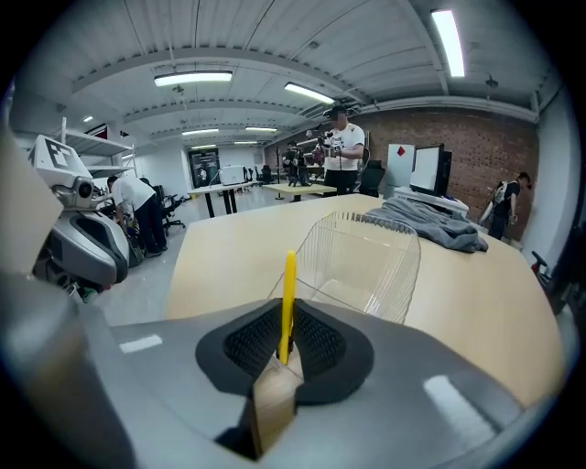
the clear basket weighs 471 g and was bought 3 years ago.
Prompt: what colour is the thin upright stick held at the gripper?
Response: it's yellow.

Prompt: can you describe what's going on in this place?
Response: it's a big indoor workspace with long ceiling lights, a brick wall and several tables. a few people are standing around or bending over, and there's a clear basket and a crumpled grey cloth on the nearest table.

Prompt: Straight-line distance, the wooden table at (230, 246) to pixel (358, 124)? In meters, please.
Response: 4.75 m.

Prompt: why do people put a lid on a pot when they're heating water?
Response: it traps the heat so the water boils faster.

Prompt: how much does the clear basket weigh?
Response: the clear basket weighs 471 g.

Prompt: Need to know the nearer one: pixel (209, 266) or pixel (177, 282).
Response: Pixel (177, 282).

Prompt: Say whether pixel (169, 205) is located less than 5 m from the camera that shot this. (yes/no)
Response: Yes.

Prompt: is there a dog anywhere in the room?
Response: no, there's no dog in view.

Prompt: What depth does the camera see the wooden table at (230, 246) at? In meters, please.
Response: 0.33 m.

